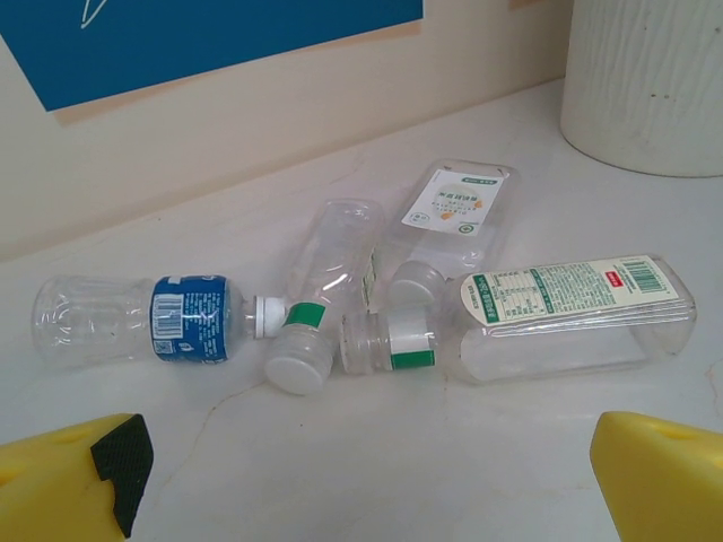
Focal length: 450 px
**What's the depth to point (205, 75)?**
45.6 cm.

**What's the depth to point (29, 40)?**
38.2 cm.

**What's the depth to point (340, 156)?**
55.2 cm.

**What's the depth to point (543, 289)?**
25.8 cm.

